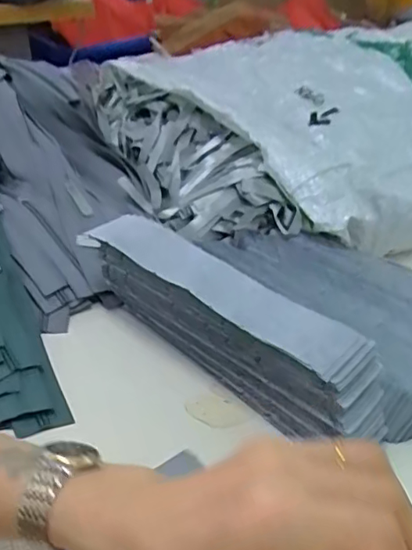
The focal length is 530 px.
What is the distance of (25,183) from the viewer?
1.805 feet

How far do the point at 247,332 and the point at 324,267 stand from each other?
0.450 ft

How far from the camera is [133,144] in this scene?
2.092 feet

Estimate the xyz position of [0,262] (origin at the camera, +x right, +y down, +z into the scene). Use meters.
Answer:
(-0.171, -0.007, 0.451)

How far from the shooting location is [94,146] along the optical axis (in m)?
0.62

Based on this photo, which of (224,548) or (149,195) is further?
(149,195)

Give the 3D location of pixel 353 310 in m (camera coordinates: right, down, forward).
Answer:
(0.112, 0.029, 0.405)

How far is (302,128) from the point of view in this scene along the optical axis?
0.57 metres

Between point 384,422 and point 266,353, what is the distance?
0.09m

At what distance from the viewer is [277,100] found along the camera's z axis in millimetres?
622

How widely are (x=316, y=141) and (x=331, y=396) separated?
1.022 ft

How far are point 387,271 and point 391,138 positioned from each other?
6.42 inches

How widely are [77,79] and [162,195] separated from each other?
0.30 m

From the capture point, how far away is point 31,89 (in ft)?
2.19

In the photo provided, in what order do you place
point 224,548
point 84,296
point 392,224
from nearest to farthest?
point 224,548 → point 84,296 → point 392,224

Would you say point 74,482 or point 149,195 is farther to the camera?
point 149,195

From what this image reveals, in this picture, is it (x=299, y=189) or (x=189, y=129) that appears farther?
(x=189, y=129)

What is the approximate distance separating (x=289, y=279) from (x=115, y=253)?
0.14 m

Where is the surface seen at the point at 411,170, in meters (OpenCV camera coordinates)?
(0.193, -0.092, 0.530)

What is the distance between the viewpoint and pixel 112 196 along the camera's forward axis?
53.9 cm

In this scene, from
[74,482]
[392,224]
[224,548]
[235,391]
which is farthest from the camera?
[392,224]

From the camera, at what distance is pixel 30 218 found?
0.51 metres

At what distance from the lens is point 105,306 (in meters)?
0.46
